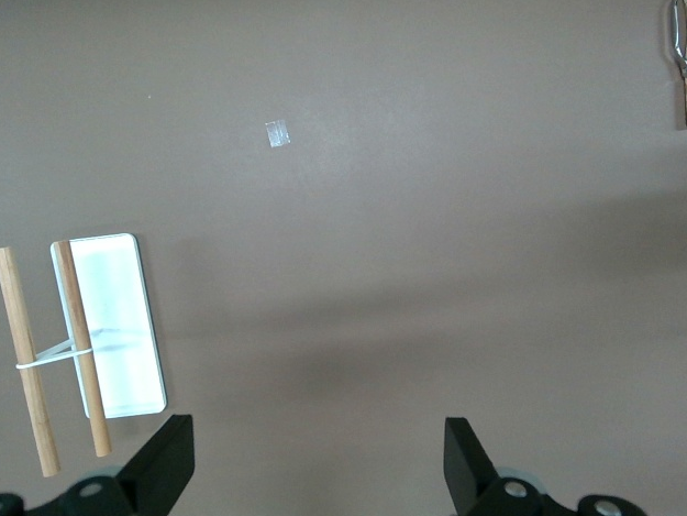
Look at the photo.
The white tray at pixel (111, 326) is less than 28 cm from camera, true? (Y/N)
N

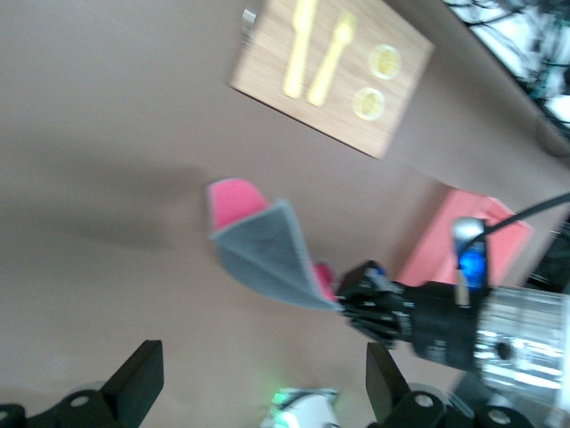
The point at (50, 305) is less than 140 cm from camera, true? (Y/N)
Y

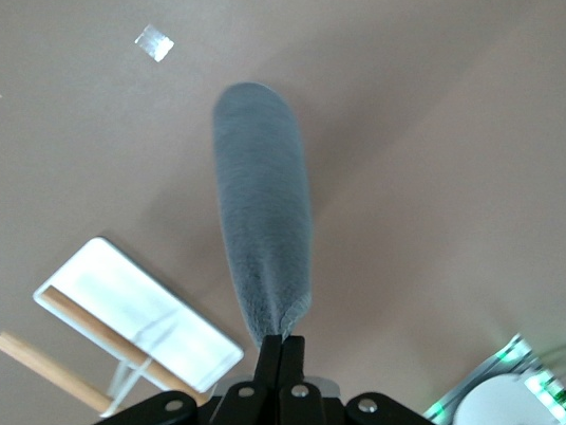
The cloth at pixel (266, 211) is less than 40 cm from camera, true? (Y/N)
Y

